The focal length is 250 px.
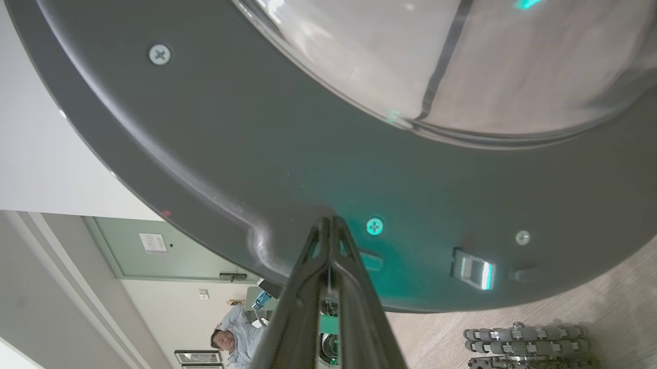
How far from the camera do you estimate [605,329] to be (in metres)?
0.421

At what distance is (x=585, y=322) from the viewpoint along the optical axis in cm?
45.2

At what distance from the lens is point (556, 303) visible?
1.708 ft
